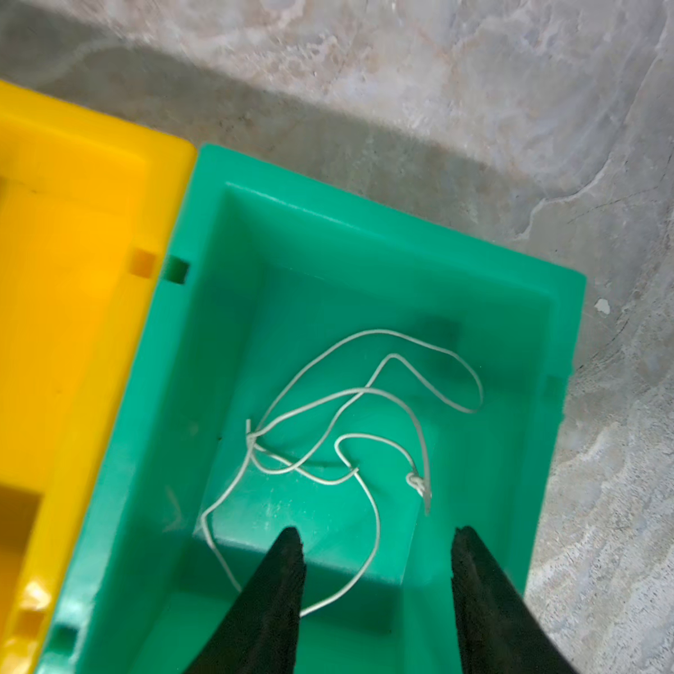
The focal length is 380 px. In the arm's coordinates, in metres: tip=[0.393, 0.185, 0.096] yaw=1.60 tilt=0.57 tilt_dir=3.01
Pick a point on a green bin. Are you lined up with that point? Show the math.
Green bin: pixel (195, 233)
Where the gripper would land: (352, 464)
Gap right in the image ≈ -0.048 m
Gap up in the image ≈ 0.075 m
Image right, in the arm's axes = (cos(yaw), sin(yaw)) = (cos(1.60), sin(1.60)) = (-0.029, 1.000)
Image up, in the arm's axes = (-sin(yaw), cos(yaw)) = (-1.000, -0.029)
Move = gap right * image right + gap up * image up = -0.048 * (-0.029, 1.000) + 0.075 * (-1.000, -0.029) = (-0.074, -0.050) m
Goal = tip + move = (0.393, 0.185) + (-0.074, -0.050) = (0.319, 0.135) m
Length of the move = sqrt((-0.074)^2 + (-0.050)^2) = 0.089 m
Lined up (within 0.02 m)? 0.089 >= 0.02, so no
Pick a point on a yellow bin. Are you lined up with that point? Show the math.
Yellow bin: pixel (83, 304)
Where the gripper would land: (352, 464)
Gap right in the image ≈ -0.121 m
Gap up in the image ≈ 0.069 m
Image right, in the arm's axes = (cos(yaw), sin(yaw)) = (cos(1.60), sin(1.60)) = (-0.029, 1.000)
Image up, in the arm's axes = (-sin(yaw), cos(yaw)) = (-1.000, -0.029)
Move = gap right * image right + gap up * image up = -0.121 * (-0.029, 1.000) + 0.069 * (-1.000, -0.029) = (-0.065, -0.123) m
Goal = tip + move = (0.393, 0.185) + (-0.065, -0.123) = (0.328, 0.062) m
Length of the move = sqrt((-0.065)^2 + (-0.123)^2) = 0.139 m
Lined up (within 0.02 m)? 0.139 >= 0.02, so no
